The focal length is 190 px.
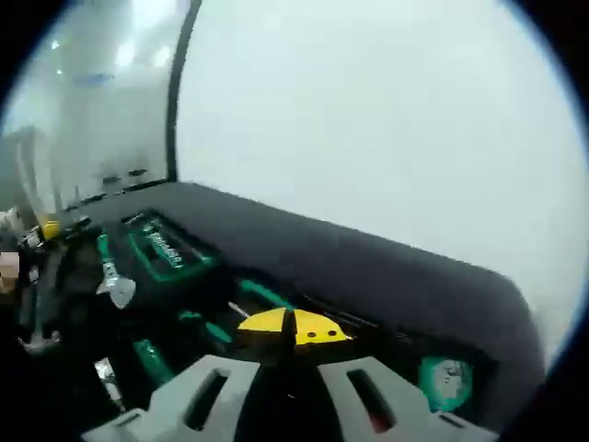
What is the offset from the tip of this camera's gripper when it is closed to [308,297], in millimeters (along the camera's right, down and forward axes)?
(4, 16, 41)

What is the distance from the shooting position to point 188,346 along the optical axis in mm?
105

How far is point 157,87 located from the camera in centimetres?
58.7

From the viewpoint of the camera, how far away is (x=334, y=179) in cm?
40.8

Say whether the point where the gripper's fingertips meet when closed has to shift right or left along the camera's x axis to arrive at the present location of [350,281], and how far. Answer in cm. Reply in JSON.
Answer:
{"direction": "right", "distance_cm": 5.2}

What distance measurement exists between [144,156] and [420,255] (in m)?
1.046

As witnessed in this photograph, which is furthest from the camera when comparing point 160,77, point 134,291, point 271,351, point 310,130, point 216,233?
point 160,77

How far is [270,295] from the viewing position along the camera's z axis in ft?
0.556

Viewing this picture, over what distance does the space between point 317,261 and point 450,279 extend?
198 millimetres

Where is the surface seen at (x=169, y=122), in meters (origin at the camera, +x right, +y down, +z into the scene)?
(-0.585, -0.465, 0.710)

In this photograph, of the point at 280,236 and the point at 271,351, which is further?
the point at 280,236

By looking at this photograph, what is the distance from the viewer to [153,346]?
0.095 metres

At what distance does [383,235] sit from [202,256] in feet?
1.118

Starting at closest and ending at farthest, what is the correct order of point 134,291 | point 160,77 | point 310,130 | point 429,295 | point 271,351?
point 271,351
point 134,291
point 429,295
point 310,130
point 160,77

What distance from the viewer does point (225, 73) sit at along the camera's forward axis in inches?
19.00

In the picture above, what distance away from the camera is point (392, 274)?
0.214 metres

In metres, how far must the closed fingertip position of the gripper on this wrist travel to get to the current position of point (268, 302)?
0.049

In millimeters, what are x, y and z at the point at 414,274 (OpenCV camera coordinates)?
(160, 72, 212)

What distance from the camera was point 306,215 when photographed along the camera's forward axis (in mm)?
475

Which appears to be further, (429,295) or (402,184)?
(402,184)

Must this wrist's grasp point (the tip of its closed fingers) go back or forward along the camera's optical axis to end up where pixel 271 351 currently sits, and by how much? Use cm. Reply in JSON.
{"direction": "back", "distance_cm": 6.3}

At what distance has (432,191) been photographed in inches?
11.59

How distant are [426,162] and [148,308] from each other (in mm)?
448

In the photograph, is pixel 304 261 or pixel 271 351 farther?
pixel 304 261

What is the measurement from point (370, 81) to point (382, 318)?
0.396 metres

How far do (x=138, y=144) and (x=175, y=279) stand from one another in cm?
84.3

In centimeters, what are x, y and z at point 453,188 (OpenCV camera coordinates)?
(29.7, -5.9, 26.6)
